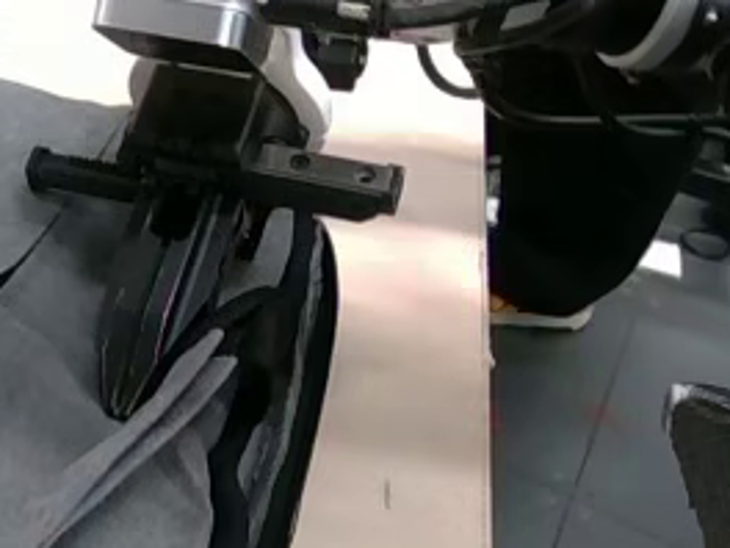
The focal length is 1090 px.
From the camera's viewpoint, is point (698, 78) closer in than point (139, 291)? nope
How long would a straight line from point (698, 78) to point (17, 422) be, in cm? Best guess: 25.1cm.
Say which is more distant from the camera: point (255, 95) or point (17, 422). That's point (255, 95).
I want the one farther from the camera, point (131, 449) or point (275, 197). It's point (275, 197).
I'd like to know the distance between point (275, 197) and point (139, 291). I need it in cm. I get 5.5cm.
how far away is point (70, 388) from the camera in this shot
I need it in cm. About 30.4cm.
